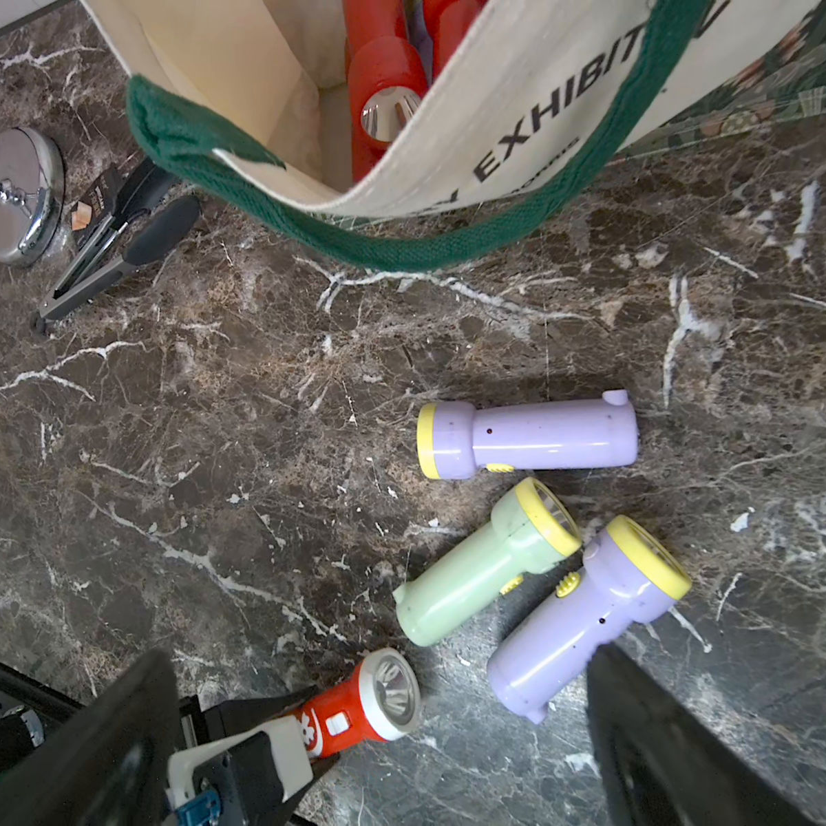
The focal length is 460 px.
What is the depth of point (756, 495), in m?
0.25
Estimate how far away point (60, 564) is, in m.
0.49
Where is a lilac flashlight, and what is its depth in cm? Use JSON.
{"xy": [581, 614], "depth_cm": 24.9}
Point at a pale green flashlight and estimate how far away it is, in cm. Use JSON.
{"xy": [478, 573], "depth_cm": 27.3}
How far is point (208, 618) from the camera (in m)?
0.40
